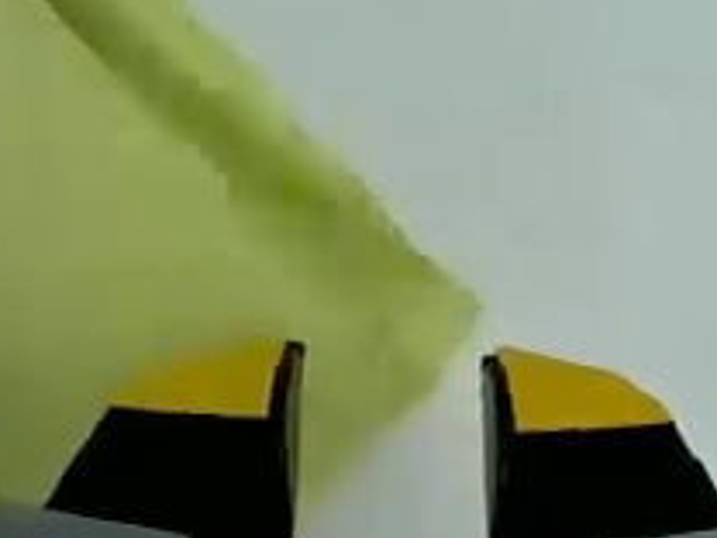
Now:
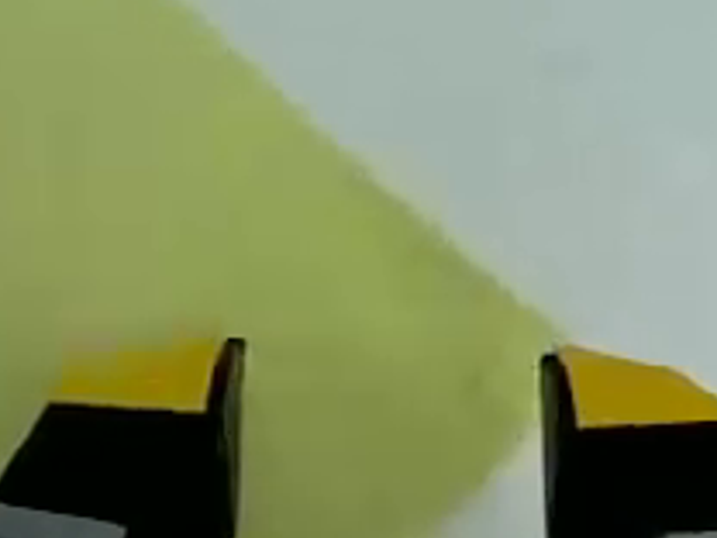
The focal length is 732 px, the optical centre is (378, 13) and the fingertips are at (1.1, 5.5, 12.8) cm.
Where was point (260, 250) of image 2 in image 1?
[195, 210]
